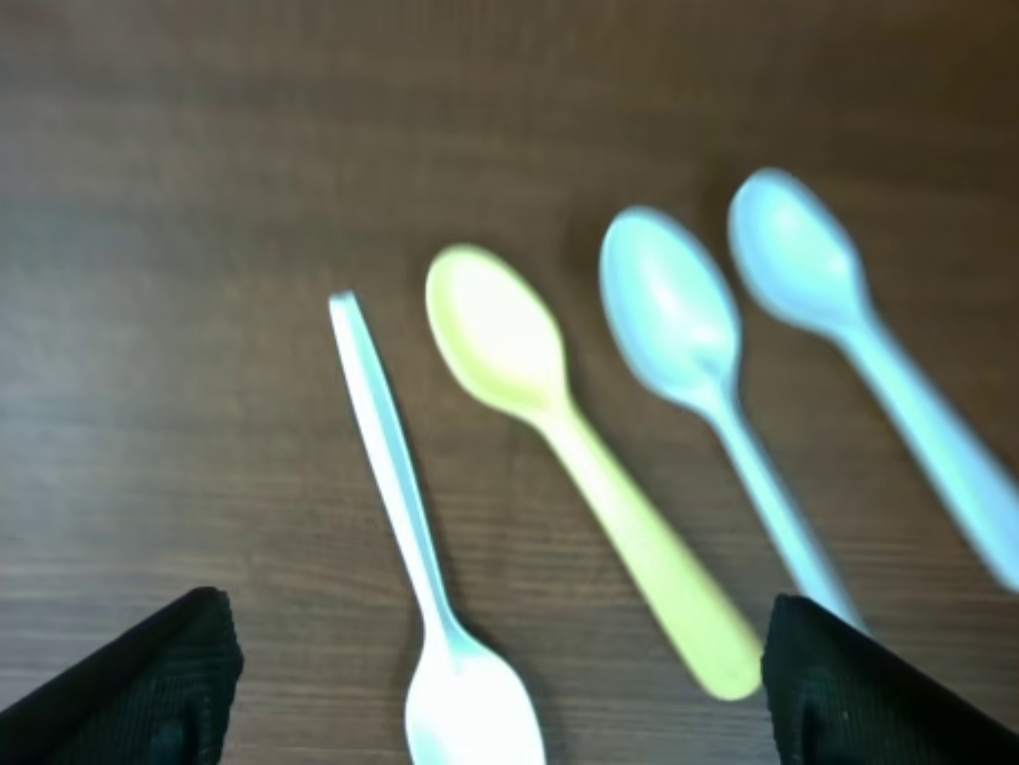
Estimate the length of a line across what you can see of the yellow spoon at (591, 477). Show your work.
True size ~ 16.1 cm
Edges: (441, 252), (738, 697)
Size in the image = sqrt((738 - 441)**2 + (697 - 252)**2) = 535 px
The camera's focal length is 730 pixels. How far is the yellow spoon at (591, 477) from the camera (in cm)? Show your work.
Depth = focal length * true size / size in the image = 730 * 16.1 / 535 = 22.0 cm
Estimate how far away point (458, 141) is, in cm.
23.0
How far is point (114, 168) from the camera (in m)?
0.221
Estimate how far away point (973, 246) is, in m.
0.242
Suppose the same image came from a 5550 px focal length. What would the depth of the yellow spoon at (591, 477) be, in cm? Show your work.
Depth = focal length * true size / size in the image = 5550 * 16.1 / 535 = 167.0 cm
